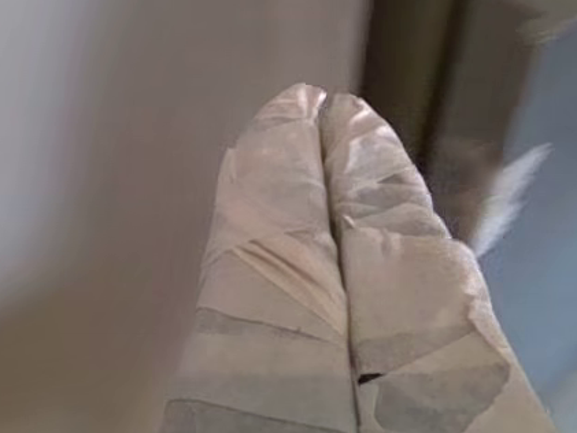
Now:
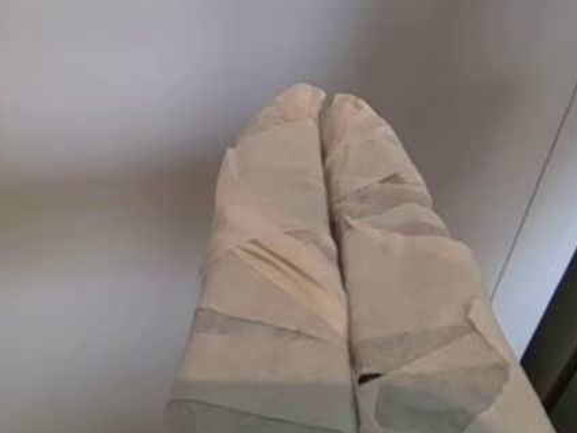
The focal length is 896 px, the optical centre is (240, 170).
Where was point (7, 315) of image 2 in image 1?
out of view
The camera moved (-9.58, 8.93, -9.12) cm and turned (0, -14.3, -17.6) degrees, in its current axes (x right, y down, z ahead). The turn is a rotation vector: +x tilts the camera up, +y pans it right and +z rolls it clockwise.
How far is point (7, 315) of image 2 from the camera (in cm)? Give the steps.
Match in image 1: out of view, so can't triangulate
Depth ≈ 53.7 cm
